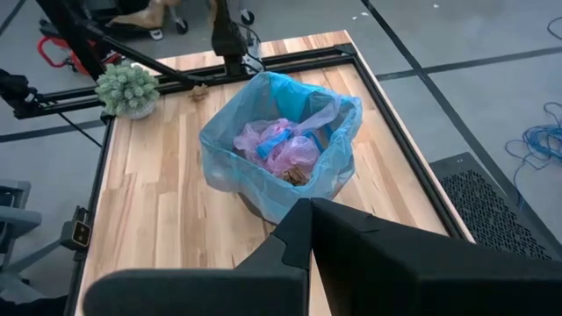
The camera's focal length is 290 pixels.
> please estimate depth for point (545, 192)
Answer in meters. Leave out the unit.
1.54
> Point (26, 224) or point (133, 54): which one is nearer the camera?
point (133, 54)
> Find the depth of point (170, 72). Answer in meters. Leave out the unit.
0.81
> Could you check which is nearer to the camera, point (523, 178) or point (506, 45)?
point (523, 178)
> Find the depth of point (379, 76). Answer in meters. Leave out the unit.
2.19
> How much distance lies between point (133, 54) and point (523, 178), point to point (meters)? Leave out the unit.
1.99
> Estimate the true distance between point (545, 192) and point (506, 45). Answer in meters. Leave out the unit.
1.47
